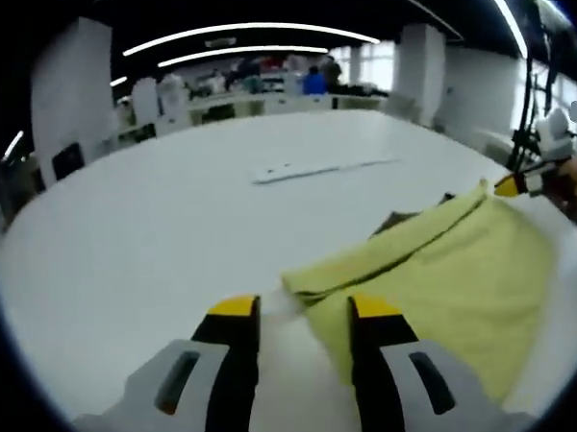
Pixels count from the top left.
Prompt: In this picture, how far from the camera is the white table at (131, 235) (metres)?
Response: about 0.199 metres

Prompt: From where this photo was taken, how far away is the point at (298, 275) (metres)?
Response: about 0.140 metres

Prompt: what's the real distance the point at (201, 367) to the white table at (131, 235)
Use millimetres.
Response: about 223 millimetres

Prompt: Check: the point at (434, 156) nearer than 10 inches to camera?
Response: no

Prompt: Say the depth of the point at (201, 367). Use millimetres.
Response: about 52 millimetres

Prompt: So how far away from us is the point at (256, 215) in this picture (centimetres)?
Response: about 22.0 centimetres

